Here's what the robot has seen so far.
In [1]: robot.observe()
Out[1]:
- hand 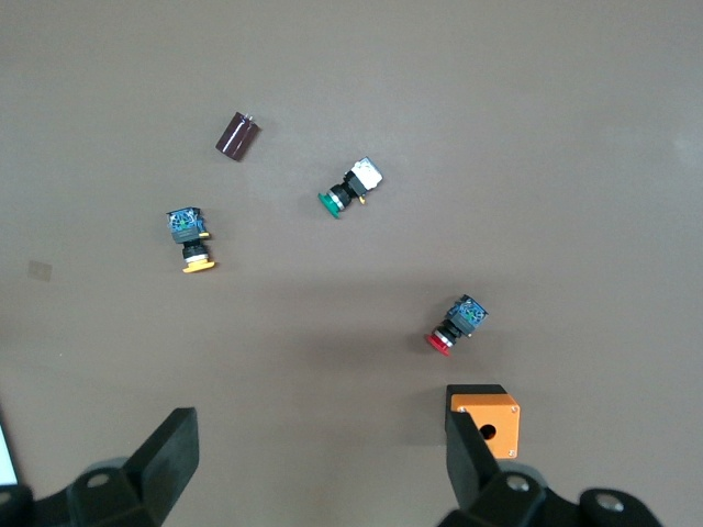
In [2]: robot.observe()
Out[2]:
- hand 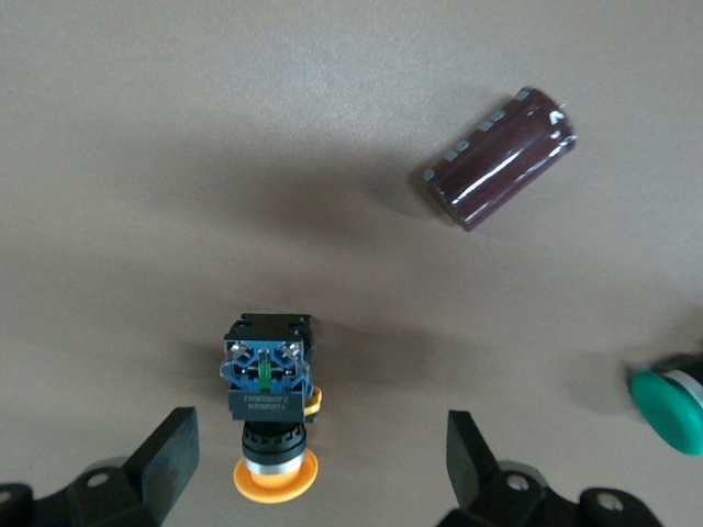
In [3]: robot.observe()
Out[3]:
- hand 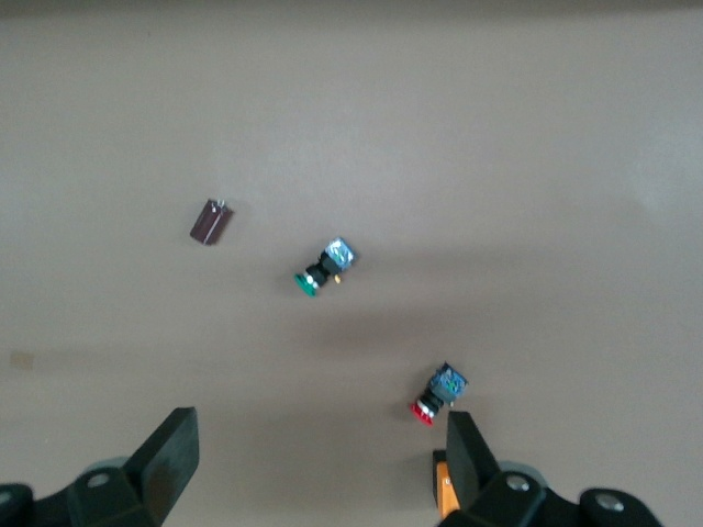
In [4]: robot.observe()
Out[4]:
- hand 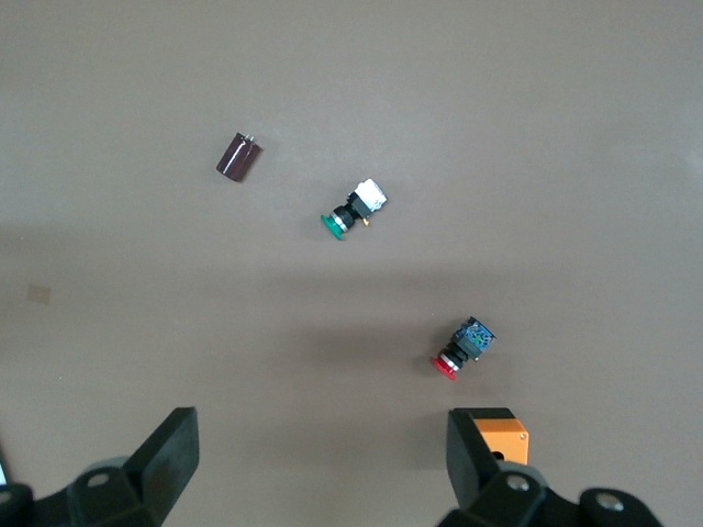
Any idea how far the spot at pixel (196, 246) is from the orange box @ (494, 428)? 43.4 cm
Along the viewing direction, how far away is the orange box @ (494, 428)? 51.9 cm
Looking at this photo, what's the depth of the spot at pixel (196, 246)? 53.7 cm
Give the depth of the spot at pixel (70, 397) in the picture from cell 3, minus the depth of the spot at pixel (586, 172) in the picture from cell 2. 38.6 cm
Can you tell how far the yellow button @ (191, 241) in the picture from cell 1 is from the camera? 52.8 cm
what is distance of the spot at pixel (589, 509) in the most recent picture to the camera 9.4 cm
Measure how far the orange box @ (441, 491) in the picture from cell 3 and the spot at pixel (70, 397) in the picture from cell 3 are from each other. 50.5 cm
